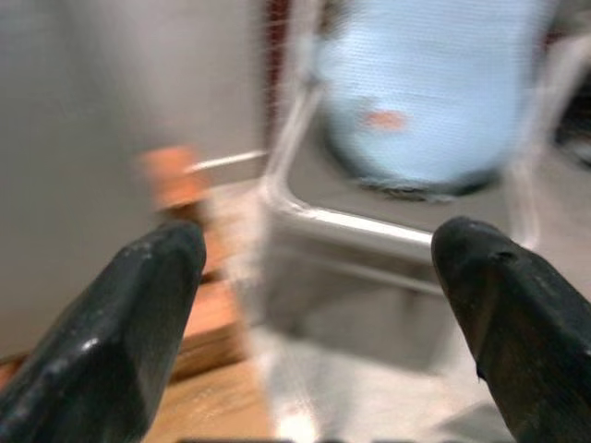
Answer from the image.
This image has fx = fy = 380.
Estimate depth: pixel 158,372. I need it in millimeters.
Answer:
75 millimeters
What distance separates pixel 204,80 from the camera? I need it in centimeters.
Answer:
86.8 centimeters
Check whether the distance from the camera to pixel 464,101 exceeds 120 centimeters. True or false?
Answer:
false
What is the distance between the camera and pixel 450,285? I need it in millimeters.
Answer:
92 millimeters
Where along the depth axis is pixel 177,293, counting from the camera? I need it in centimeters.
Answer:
8.3 centimeters
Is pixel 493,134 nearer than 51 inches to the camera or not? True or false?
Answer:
true
